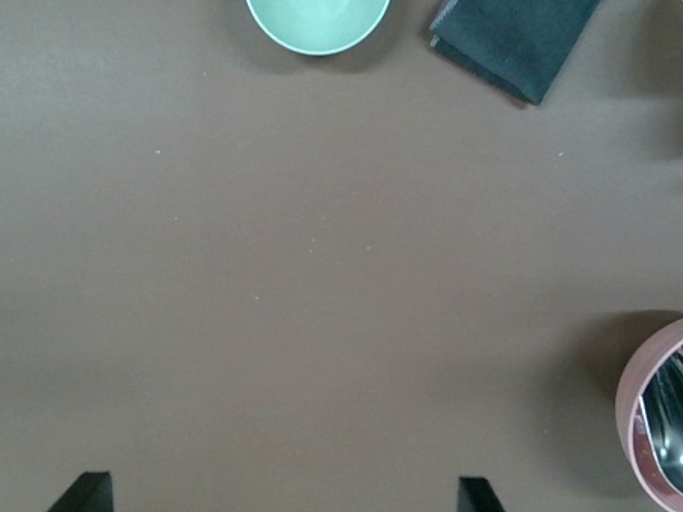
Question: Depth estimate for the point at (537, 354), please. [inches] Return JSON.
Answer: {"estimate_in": 22.3}

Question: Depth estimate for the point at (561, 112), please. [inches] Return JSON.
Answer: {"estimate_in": 21.0}

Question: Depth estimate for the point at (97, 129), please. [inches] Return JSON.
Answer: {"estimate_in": 21.1}

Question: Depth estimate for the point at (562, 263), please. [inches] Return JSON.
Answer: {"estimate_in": 21.8}

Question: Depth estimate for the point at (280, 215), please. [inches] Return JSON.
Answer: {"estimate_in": 21.5}

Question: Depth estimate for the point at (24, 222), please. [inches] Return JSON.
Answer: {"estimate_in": 21.6}

